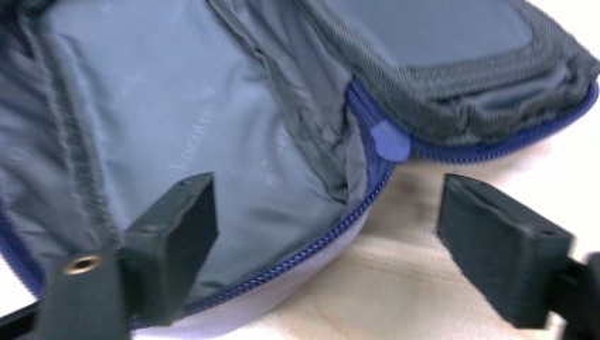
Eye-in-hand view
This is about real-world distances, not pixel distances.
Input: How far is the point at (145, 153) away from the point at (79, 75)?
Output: 6.5 cm or so.
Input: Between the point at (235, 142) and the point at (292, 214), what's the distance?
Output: The distance is about 4.5 cm.
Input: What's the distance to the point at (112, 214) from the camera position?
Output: I'd estimate 12.2 cm.
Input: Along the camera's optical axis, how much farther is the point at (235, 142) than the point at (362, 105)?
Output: 4.2 cm more distance.
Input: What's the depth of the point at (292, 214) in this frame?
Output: Roughly 12.9 cm.
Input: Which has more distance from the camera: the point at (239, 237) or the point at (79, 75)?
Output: The point at (79, 75) is more distant.
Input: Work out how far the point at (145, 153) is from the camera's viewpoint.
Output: That's 14.7 cm.
